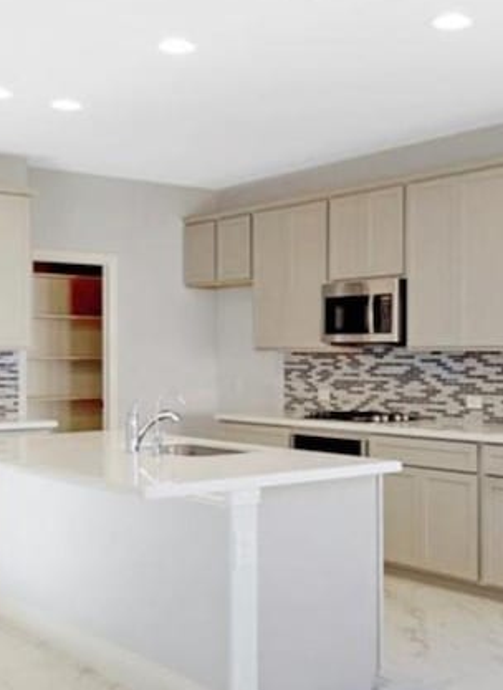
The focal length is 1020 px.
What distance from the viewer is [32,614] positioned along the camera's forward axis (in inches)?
180

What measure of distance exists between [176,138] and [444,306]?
1906mm

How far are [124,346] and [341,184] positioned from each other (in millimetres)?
1994

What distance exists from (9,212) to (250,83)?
2.10 meters

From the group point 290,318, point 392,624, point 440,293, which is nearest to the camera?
point 392,624

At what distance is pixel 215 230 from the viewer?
764 cm

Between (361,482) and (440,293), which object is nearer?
(361,482)

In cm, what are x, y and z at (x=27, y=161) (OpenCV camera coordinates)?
(-149, -122, 675)

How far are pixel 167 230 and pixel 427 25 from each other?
393 cm

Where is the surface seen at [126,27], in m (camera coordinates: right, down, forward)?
(-0.50, -1.28, 4.10)

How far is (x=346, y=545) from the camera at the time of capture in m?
3.78

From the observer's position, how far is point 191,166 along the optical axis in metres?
7.11

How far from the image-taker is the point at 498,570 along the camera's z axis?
5271 millimetres

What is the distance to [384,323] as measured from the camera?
248 inches

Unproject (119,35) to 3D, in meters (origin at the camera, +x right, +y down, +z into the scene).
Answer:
(-0.54, -1.28, 4.21)

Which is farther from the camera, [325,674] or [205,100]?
[205,100]

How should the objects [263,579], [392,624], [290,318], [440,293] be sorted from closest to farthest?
[263,579] < [392,624] < [440,293] < [290,318]

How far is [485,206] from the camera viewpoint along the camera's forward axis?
572cm

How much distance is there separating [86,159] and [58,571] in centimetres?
331

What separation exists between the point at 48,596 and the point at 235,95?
8.62ft

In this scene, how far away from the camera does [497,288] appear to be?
567 centimetres

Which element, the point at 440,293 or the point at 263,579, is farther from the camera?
the point at 440,293

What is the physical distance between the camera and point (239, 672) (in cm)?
340
